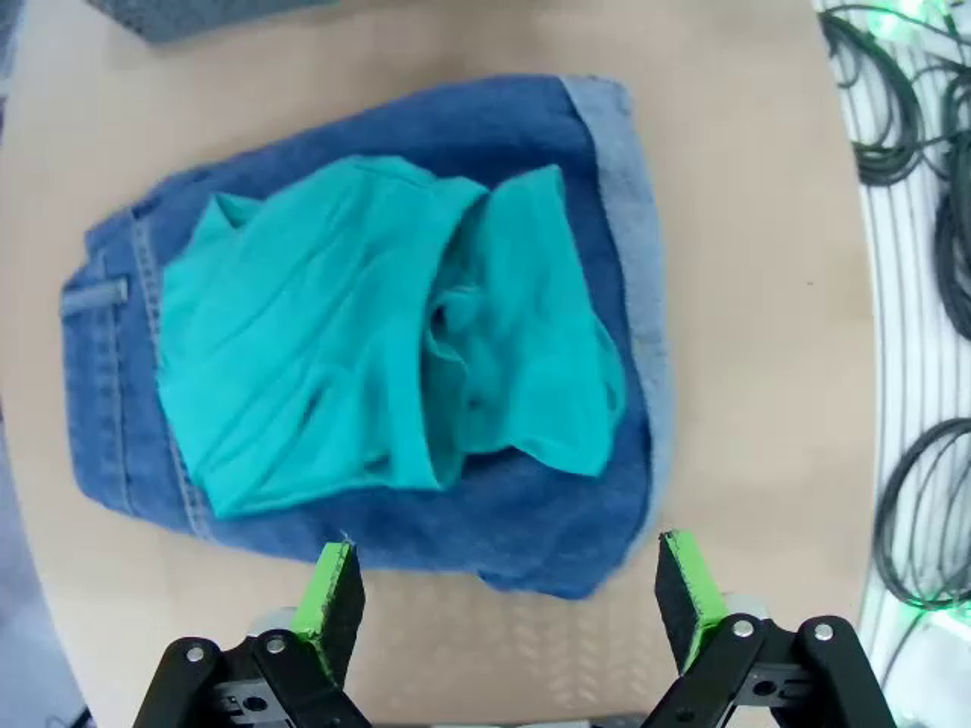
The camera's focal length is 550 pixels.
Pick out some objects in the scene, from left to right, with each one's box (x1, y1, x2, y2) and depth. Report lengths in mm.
folded blue denim shorts: [61, 76, 672, 599], 220 mm
teal cloth: [158, 158, 625, 517], 211 mm
coiled black cable: [818, 8, 922, 187], 404 mm

